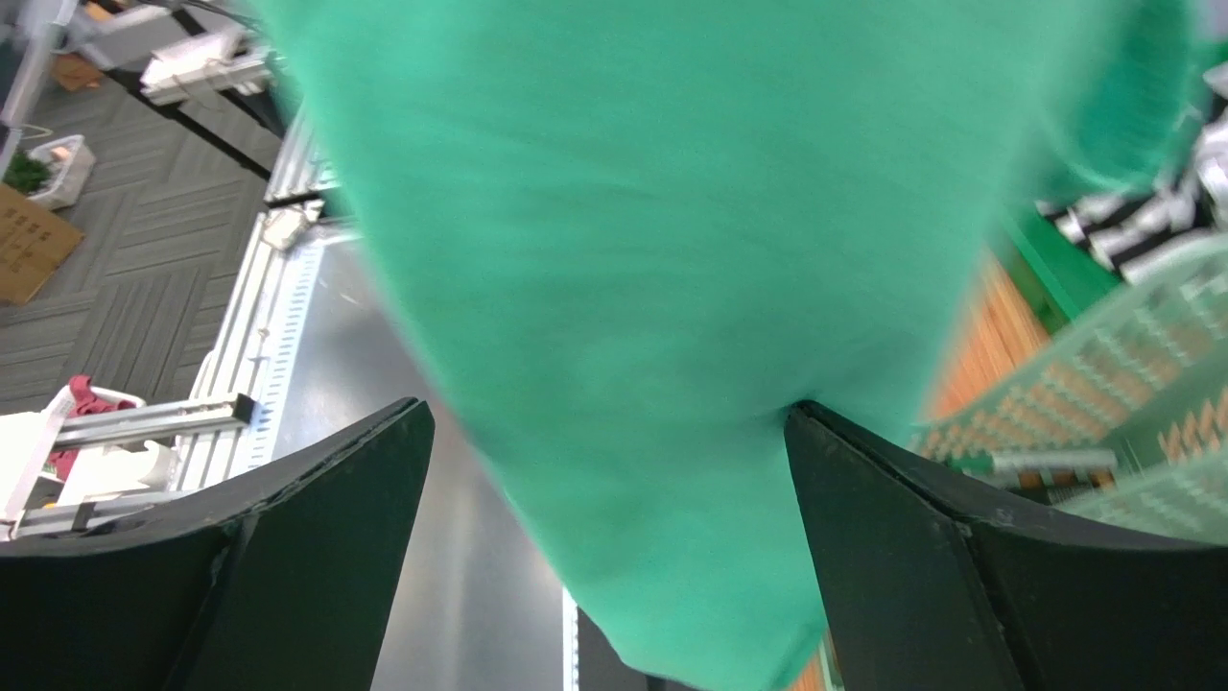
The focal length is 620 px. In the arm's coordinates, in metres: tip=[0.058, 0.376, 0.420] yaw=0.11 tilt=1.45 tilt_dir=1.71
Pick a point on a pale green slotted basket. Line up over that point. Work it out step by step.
Pale green slotted basket: at (1139, 389)
Going straight down, the gripper lands at: (603, 414)
Gap right in the image ≈ 0.275 m
Gap up in the image ≈ 0.114 m
Image right, in the arm's axes = (cos(yaw), sin(yaw)) = (cos(0.11), sin(0.11)) = (0.994, 0.110)
Image up, in the arm's axes = (-sin(yaw), cos(yaw)) = (-0.110, 0.994)
Move = gap right · image right + gap up · image up = 0.275 · (0.994, 0.110) + 0.114 · (-0.110, 0.994) = (0.261, 0.144) m
Goal = tip + move = (0.058, 0.376) + (0.261, 0.144) = (0.319, 0.520) m
Length of the move = √(0.261² + 0.144²) = 0.298 m
Lined up already (within 0.02 m)? 0.298 ≥ 0.02, so no
